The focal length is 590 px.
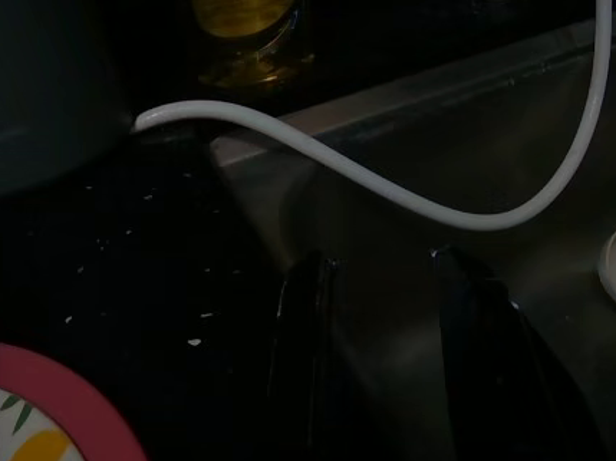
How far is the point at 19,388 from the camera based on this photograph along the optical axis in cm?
16.1

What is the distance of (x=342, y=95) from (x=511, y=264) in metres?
0.193

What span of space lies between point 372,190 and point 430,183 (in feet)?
0.225

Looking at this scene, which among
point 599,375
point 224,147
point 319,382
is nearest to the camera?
point 319,382

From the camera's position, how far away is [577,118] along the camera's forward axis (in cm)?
40.3

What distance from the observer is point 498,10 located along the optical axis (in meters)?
0.388

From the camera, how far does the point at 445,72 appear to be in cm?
36.0

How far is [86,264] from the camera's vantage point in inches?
9.02

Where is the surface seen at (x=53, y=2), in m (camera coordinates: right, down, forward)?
(-0.112, -0.101, 0.251)

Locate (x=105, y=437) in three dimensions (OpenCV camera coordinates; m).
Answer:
(-0.050, 0.051, 0.149)

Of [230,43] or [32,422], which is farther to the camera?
[230,43]

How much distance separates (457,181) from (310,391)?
0.328m

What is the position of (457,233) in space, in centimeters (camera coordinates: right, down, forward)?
(10.1, 0.2, 39.0)

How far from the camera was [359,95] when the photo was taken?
349 mm

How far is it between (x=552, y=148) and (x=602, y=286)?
119 millimetres

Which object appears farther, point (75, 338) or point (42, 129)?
point (42, 129)

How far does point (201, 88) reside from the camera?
346 mm

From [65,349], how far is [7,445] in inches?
1.82

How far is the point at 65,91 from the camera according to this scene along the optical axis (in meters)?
0.265

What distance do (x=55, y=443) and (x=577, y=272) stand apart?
40.4 centimetres

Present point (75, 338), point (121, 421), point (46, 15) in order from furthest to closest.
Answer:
1. point (46, 15)
2. point (75, 338)
3. point (121, 421)

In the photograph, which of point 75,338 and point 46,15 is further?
point 46,15

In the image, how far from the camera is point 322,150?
315 millimetres
